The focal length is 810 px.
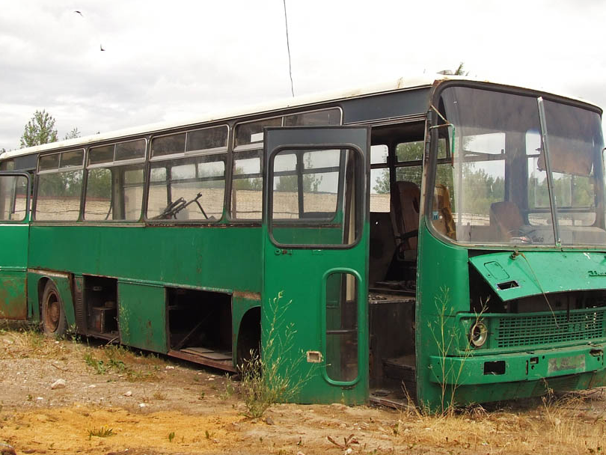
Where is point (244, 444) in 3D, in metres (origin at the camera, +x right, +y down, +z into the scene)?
(-0.46, 1.69, 6.30)

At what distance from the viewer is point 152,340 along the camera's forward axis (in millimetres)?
10340

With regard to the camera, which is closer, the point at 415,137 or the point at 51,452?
the point at 51,452

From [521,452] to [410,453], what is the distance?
828 millimetres

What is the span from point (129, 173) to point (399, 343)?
190 inches

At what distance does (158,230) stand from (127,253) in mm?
888

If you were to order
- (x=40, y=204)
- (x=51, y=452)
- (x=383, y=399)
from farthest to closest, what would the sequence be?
(x=40, y=204), (x=383, y=399), (x=51, y=452)

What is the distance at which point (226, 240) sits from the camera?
29.2 ft

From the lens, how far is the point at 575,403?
26.5 ft

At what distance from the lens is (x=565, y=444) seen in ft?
20.2

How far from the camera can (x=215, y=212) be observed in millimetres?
9188

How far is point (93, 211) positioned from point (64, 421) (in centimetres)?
501

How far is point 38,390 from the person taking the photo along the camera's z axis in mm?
8529

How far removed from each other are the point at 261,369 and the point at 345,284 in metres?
1.23

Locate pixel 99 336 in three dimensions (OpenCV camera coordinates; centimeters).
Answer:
(-295, 157, 1169)

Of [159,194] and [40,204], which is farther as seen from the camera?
[40,204]

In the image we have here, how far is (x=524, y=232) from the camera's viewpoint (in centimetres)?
713

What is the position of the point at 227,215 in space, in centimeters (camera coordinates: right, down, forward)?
(-83, -14, 897)

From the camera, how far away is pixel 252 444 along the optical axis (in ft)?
20.6

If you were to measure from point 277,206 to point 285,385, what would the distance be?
1671mm

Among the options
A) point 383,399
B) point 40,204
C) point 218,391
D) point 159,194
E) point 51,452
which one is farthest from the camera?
point 40,204

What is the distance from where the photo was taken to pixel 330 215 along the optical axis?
7441 mm

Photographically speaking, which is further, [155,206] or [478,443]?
[155,206]
